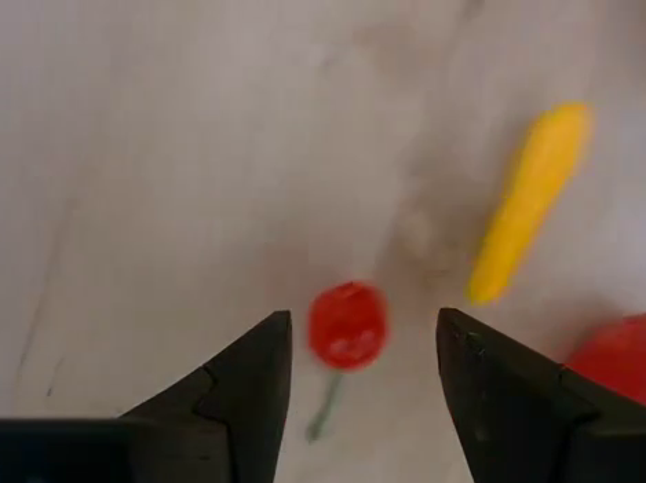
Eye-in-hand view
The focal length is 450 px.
In image coordinates, is the small red cherry located right or left of the yellow pepper? Answer in JSON.

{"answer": "left"}

Tell me whether the small red cherry needs to go down or up in the image to reach the yellow pepper. Answer in JSON.

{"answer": "up"}

In this gripper camera view, is the yellow pepper too wide to fit between fingers that open to 28mm? Answer in JSON.

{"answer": false}

